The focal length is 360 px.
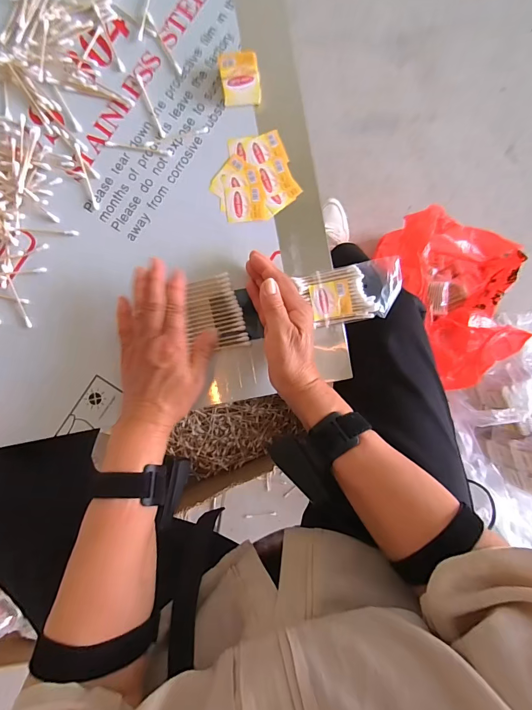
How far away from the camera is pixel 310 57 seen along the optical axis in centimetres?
86.9

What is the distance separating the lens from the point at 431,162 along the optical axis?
882mm

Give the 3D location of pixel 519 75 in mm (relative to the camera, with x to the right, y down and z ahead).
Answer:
(614, -677, 866)

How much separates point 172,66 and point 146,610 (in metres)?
0.54

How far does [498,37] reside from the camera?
2.841ft

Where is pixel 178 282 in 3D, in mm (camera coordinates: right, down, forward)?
(-89, -73, 363)

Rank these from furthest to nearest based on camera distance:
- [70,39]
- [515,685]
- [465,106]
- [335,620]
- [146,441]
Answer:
1. [465,106]
2. [70,39]
3. [146,441]
4. [335,620]
5. [515,685]

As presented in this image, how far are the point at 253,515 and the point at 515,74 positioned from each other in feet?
4.06

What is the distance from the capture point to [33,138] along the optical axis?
0.39 meters

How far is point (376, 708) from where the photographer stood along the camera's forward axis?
0.574 ft

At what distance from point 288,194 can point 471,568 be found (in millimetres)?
384

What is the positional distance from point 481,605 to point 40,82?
0.61 m

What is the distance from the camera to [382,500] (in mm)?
295

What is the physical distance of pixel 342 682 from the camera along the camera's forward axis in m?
0.19

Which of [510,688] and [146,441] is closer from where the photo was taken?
[510,688]

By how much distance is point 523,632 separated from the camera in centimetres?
19.7

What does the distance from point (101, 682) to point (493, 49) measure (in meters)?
1.32

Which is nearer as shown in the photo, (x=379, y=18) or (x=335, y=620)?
(x=335, y=620)

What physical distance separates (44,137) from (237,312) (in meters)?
0.29

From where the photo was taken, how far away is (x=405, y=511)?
28.2 centimetres

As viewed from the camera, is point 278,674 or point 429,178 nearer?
point 278,674

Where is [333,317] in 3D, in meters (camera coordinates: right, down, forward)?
(0.077, -0.042, 0.404)

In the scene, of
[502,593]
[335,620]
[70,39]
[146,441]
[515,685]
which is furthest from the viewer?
[70,39]
